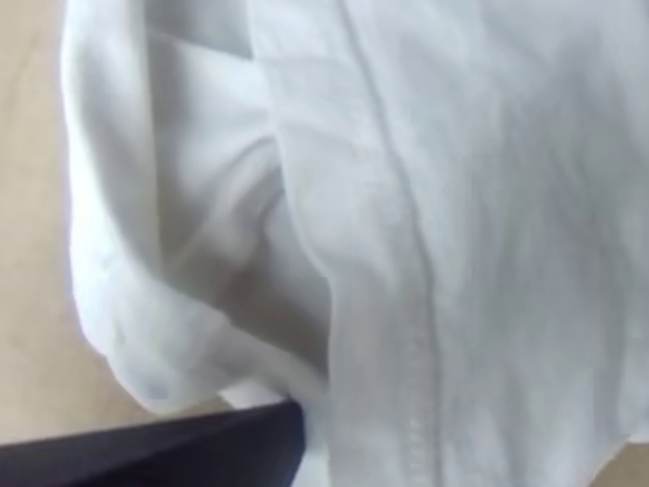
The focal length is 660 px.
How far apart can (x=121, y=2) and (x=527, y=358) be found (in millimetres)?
114

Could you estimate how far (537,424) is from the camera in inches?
5.22

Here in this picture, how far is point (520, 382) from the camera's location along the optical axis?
13.3 centimetres

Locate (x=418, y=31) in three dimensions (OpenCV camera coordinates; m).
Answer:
(0.021, -0.050, 0.148)

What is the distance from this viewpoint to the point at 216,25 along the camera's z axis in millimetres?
143

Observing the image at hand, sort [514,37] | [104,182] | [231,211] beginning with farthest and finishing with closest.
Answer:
[514,37]
[231,211]
[104,182]

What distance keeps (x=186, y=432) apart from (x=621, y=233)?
118 millimetres

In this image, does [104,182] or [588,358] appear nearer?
[104,182]

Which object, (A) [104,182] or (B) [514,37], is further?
(B) [514,37]

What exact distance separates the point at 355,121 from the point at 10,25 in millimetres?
81

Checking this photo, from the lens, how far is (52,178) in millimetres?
126

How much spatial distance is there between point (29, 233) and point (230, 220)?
0.137ft

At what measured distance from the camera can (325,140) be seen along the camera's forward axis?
133 millimetres

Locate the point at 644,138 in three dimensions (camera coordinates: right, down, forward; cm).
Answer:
(8.4, -2.9, 15.9)

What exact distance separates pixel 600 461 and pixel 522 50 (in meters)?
0.102

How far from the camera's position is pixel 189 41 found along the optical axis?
14.0 cm

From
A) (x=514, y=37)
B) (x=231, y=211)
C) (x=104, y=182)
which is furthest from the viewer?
(x=514, y=37)

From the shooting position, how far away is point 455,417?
125mm

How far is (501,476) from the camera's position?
12.6 cm

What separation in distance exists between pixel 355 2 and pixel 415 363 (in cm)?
8.4

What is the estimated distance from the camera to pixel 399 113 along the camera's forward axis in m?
0.136

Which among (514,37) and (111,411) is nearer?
(111,411)

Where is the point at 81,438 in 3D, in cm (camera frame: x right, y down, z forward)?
(-3.0, 2.2, 7.2)
